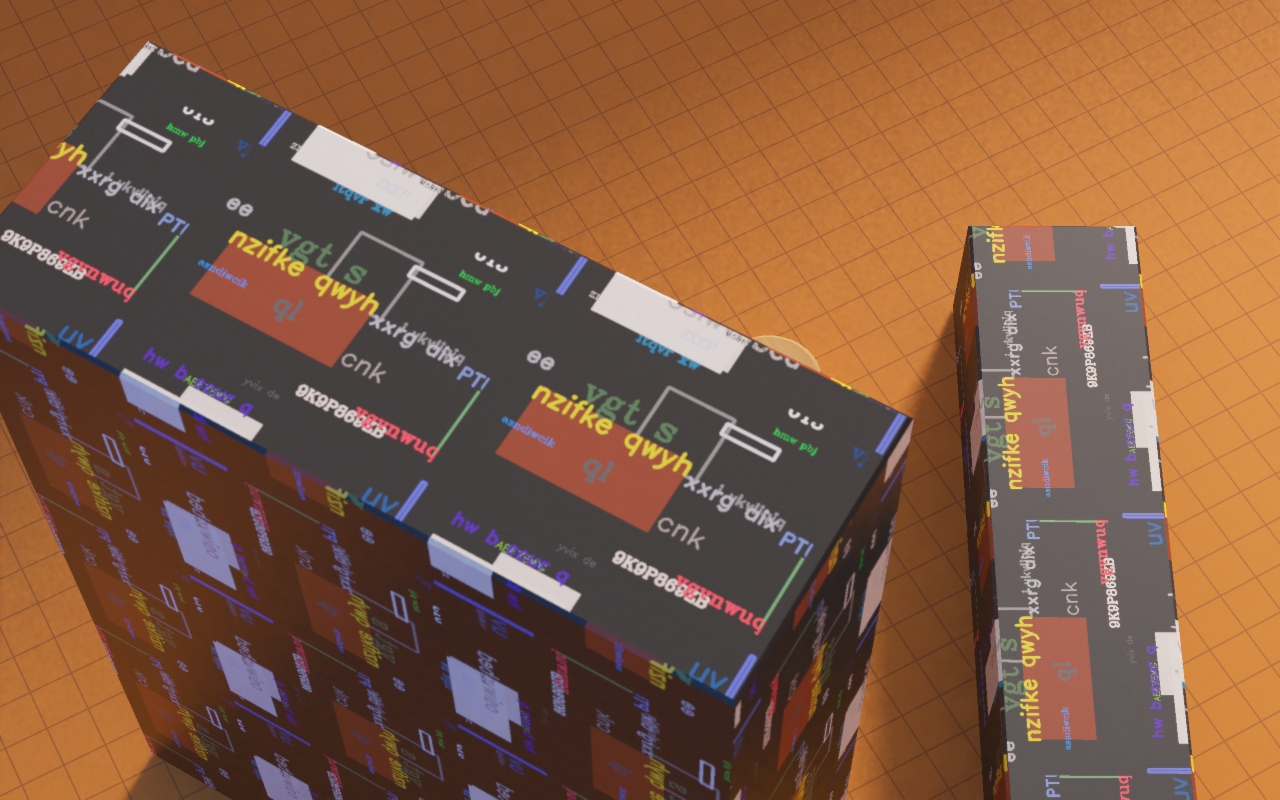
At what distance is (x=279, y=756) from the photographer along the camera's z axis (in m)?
0.551

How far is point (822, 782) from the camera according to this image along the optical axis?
20.34 inches

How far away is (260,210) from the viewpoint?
0.436 metres

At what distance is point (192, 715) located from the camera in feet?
1.847

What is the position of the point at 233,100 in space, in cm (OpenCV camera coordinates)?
(-7.1, -5.2, 44.7)

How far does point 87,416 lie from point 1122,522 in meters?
0.259

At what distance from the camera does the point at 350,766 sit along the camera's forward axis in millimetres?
528

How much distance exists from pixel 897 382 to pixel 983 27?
0.390ft

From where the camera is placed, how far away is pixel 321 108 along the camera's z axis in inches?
27.76

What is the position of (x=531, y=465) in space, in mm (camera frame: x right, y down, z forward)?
(-17, 10, 411)

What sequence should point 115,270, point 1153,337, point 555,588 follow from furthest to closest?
point 1153,337, point 115,270, point 555,588

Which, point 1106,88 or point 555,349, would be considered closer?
point 555,349

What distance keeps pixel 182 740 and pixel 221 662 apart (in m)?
0.073

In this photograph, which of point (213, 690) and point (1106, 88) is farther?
point (1106, 88)

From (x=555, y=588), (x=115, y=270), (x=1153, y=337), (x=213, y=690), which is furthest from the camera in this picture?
(x=1153, y=337)

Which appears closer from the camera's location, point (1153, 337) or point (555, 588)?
point (555, 588)

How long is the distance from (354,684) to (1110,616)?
190 millimetres

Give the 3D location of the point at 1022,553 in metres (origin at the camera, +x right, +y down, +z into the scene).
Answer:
(0.088, 0.035, 0.592)

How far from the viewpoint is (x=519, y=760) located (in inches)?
18.36

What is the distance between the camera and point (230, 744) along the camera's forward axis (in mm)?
565

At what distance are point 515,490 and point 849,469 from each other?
5.3 cm

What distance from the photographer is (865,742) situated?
0.611 metres

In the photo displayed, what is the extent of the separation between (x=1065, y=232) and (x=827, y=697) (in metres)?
0.205
